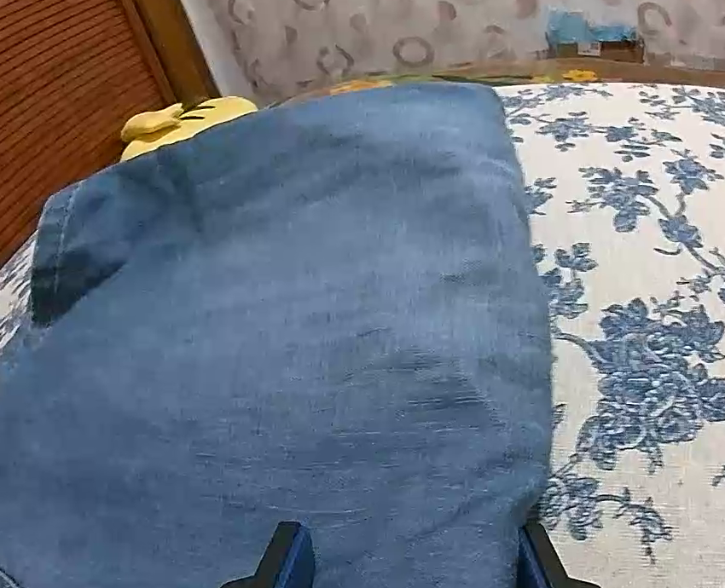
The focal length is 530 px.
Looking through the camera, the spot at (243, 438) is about 16 centimetres away.
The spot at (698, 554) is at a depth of 10 centimetres.
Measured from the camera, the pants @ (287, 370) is 18 centimetres away.
